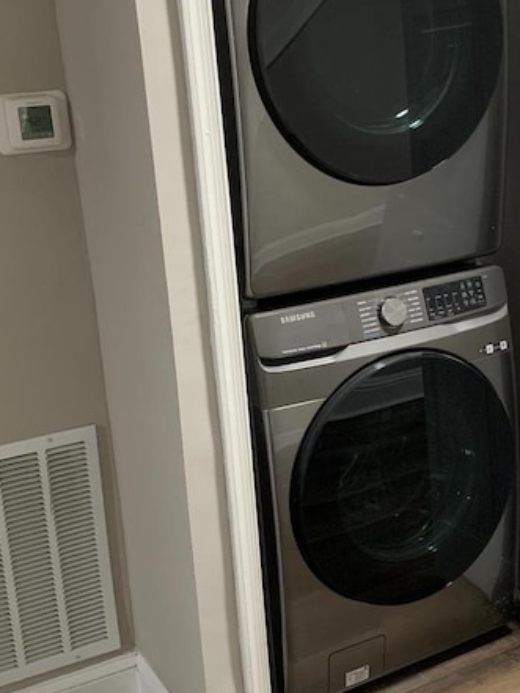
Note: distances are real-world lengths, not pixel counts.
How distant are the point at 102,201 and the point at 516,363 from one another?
43.6 inches

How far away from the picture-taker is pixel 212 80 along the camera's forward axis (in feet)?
5.56

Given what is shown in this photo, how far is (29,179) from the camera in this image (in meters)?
2.04

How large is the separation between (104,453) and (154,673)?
490mm

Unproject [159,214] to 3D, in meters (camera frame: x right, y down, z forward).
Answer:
(-0.16, -0.22, 1.71)

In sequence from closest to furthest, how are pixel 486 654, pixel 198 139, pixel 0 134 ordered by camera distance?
1. pixel 198 139
2. pixel 0 134
3. pixel 486 654

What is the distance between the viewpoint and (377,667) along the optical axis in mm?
2285

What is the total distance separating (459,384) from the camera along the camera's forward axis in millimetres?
2220

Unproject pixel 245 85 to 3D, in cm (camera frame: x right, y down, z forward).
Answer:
(-2, -47, 185)

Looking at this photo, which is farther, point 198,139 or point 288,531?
point 288,531

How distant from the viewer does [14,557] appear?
2181 mm

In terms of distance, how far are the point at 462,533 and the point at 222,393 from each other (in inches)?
31.8

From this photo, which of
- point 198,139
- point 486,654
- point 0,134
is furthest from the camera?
point 486,654

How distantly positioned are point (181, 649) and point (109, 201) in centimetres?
88

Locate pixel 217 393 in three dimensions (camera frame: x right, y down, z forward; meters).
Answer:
(-0.07, 0.08, 1.82)

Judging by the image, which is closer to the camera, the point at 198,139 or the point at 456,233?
the point at 198,139

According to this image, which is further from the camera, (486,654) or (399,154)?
(486,654)

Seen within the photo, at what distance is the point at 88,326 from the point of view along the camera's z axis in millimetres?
2157

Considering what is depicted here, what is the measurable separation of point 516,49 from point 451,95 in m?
0.31

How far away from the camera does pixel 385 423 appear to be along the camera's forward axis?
7.08 feet

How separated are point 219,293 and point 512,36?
3.34 ft

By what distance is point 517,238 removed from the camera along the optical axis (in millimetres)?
2402

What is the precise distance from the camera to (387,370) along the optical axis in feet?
6.93
